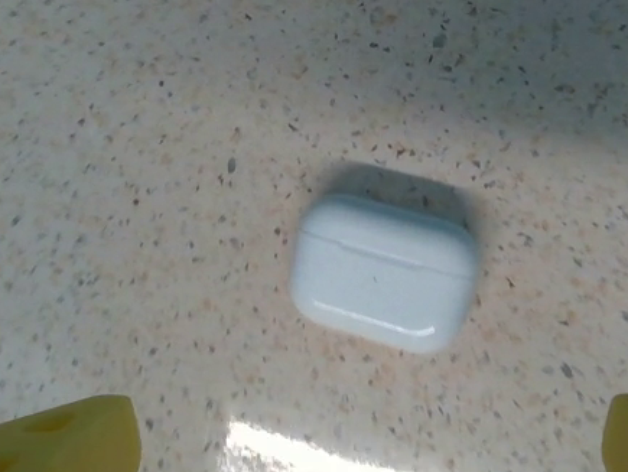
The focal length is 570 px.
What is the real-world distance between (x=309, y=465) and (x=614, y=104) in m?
0.16

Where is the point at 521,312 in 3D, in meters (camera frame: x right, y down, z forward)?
(0.070, 0.026, 0.185)

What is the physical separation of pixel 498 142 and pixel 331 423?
0.378 feet

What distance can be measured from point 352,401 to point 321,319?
38 millimetres

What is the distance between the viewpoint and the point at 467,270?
0.17m

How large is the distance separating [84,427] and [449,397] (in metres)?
0.14

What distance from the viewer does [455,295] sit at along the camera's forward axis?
17.1 centimetres

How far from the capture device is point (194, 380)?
219 millimetres

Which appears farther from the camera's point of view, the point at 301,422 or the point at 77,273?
the point at 77,273

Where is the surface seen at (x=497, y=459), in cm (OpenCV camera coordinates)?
(6.3, 7.6, 19.1)

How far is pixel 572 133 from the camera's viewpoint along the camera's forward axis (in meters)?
0.18

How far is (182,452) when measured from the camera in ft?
0.73

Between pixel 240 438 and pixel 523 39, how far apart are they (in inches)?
6.83

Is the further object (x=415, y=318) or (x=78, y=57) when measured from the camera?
(x=78, y=57)

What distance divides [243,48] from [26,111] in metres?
0.09

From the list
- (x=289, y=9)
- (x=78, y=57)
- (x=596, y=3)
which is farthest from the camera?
(x=78, y=57)

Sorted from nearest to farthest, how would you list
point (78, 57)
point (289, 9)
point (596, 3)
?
point (596, 3) < point (289, 9) < point (78, 57)

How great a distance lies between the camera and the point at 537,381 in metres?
0.18

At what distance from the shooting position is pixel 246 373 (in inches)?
8.40

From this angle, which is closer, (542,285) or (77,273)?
(542,285)

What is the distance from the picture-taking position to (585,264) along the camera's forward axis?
0.584 ft

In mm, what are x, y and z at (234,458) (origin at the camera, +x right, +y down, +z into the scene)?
(-29, 83, 217)

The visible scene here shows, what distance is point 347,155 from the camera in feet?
0.65
